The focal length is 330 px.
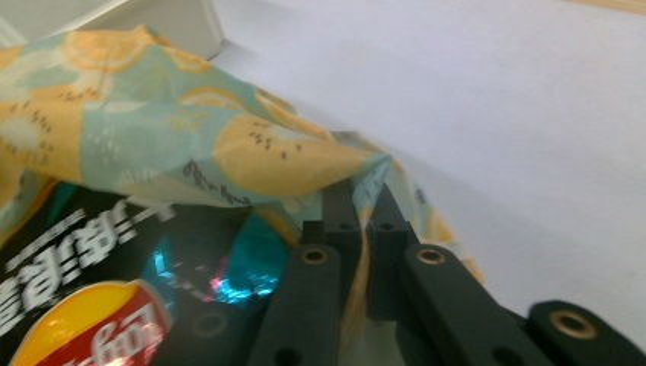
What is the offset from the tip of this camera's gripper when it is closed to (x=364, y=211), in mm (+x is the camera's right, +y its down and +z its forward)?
(3, -1, -21)

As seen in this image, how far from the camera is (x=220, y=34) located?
1.041 ft

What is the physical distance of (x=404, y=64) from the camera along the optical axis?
10.18 inches

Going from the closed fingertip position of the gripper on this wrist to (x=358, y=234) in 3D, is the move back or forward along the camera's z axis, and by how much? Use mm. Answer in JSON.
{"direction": "back", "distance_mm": 32}

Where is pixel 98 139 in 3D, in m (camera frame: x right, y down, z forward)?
(-0.069, -0.014, 0.101)

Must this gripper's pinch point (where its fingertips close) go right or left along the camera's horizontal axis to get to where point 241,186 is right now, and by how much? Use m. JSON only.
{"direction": "left", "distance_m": 0.032}

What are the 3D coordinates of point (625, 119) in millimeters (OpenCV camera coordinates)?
(175, -37, 190)

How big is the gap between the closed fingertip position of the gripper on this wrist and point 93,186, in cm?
8.8

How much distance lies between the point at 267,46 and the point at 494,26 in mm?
197

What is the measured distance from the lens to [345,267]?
0.264 ft

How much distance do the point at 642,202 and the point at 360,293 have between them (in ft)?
0.56

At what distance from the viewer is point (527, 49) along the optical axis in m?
0.24

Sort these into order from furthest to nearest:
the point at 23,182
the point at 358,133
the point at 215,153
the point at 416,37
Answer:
the point at 416,37, the point at 358,133, the point at 23,182, the point at 215,153

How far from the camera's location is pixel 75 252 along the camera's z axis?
129mm

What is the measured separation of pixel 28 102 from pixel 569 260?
0.765 ft

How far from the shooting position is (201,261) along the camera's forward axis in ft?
0.39

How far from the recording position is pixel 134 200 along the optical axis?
13.8cm

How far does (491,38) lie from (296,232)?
24.0cm

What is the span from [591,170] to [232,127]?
7.48 inches

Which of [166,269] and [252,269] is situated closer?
[252,269]

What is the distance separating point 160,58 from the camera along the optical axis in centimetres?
13.2

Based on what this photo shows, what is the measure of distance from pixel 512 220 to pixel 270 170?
0.460 feet

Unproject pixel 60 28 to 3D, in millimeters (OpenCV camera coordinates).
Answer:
(-348, -207, 437)

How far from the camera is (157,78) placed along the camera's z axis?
127mm

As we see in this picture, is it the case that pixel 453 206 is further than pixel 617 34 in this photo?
No

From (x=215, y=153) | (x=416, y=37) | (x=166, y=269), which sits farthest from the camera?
(x=416, y=37)

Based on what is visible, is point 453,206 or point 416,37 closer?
point 453,206
